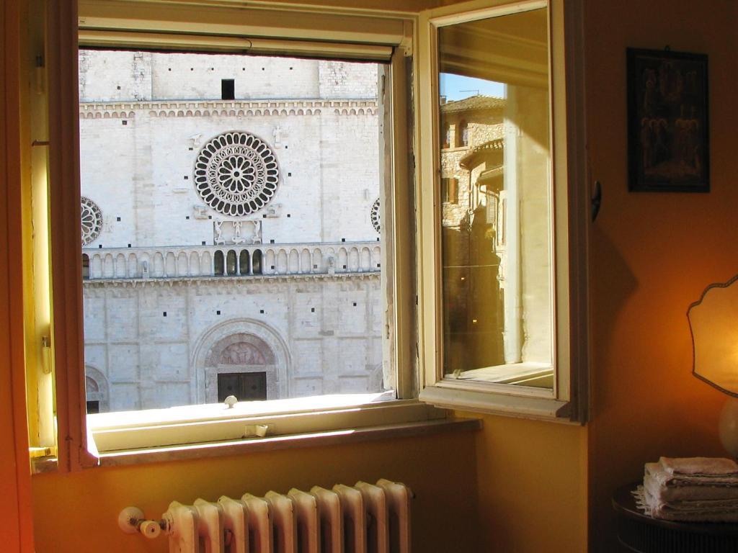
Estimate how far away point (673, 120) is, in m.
1.836
